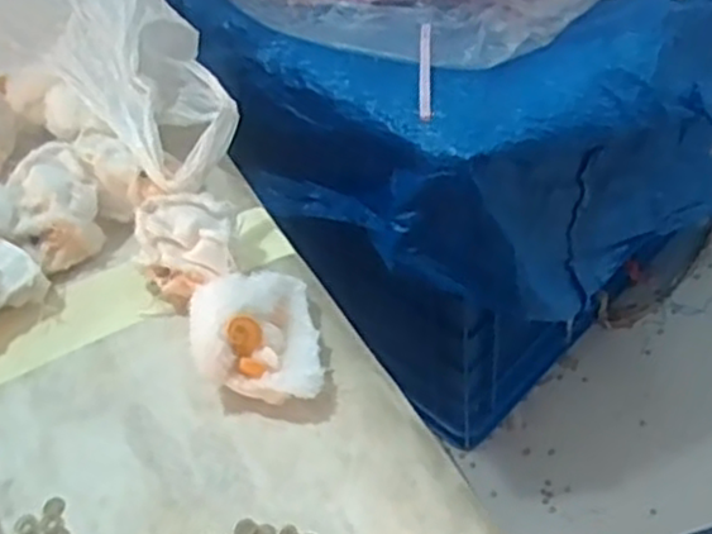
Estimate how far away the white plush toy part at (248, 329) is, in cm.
38.3
